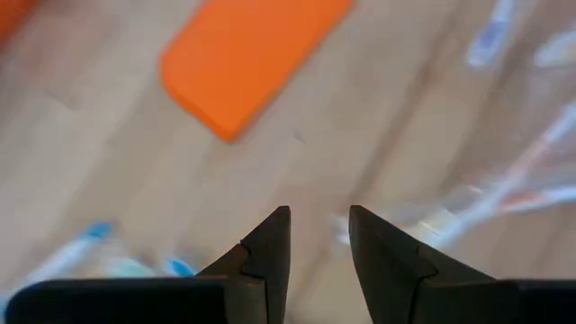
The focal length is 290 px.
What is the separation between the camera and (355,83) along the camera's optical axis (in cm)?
21.5

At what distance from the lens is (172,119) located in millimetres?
229

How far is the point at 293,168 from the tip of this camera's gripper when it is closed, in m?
0.102

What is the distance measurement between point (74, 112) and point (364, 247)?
0.263 m

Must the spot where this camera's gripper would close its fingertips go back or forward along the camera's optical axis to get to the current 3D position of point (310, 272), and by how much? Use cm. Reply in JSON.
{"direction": "forward", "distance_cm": 8.7}

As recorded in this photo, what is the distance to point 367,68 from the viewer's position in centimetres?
21.6

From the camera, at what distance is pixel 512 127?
0.196 metres

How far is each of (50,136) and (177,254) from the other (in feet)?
0.495

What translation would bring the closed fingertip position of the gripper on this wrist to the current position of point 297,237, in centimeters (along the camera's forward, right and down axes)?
(9.2, -0.5, 3.1)

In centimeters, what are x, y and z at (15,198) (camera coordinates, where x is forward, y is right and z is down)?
(23.5, -22.3, 2.7)

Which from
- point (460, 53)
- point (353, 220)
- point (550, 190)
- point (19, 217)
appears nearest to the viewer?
point (353, 220)

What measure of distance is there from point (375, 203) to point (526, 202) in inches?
3.66

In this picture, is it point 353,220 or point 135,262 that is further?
point 135,262

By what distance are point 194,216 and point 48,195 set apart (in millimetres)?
126

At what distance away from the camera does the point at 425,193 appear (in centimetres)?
19.6

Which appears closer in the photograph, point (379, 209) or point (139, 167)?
point (379, 209)

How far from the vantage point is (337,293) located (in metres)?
0.192

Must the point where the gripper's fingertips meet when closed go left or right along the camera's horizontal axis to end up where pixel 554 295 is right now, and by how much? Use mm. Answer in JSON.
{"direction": "right", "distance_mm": 23}

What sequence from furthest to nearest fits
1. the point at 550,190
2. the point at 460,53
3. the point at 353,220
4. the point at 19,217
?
the point at 19,217 → the point at 460,53 → the point at 550,190 → the point at 353,220

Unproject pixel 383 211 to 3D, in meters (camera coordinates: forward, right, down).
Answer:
(0.197, 0.063, 0.032)

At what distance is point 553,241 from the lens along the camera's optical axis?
0.181 m

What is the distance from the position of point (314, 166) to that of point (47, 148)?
22.1 cm

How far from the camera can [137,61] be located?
242 mm

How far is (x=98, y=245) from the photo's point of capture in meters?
0.219

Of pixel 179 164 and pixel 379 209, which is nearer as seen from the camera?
pixel 379 209

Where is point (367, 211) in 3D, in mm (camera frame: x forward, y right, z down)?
(100, 27, 16)

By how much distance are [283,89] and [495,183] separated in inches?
6.27
